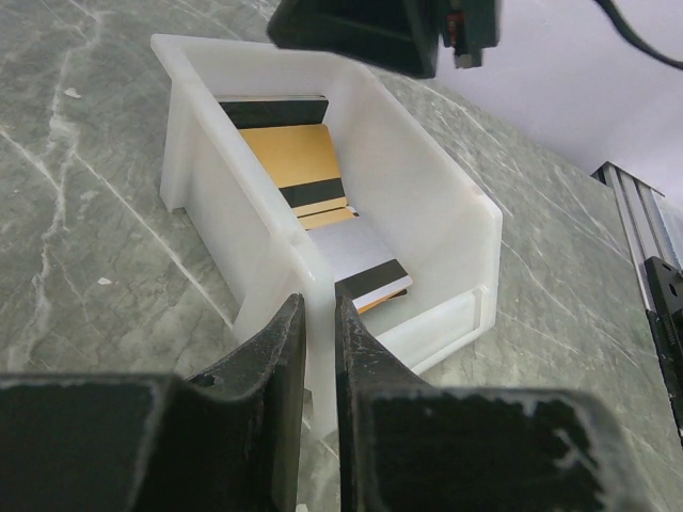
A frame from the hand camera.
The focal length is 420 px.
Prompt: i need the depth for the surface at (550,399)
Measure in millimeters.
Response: 31 millimeters

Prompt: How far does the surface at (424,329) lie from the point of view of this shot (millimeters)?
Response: 188 millimeters

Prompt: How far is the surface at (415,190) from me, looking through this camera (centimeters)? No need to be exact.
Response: 23 centimeters

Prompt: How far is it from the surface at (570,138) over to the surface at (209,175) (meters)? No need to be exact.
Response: 0.53 meters

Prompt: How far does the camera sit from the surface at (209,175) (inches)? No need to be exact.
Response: 8 inches

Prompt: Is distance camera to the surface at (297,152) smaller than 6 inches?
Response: Nope

